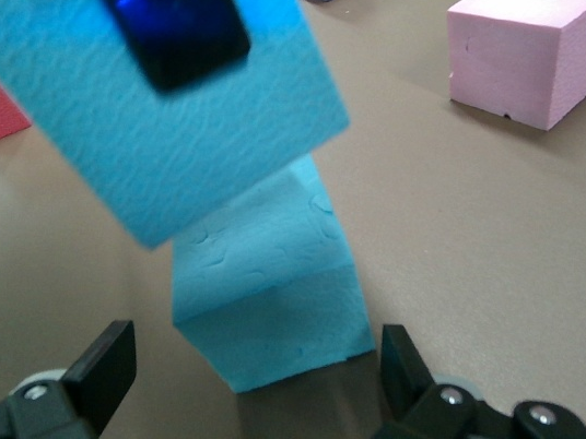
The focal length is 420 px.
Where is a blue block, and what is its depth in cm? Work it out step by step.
Pixel: (267, 296)
Opposite edges: (173, 313), (349, 249)
Size in pixels = √((349 − 173)² + (313 − 249)²) = 187 px
Real size ≈ 6.1 cm
Distance = focal length × real size / size in pixels = 420 × 6.1 / 187 = 13.7 cm
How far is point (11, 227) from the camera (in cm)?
30.2
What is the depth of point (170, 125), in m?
0.119
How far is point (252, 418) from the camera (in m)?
0.164
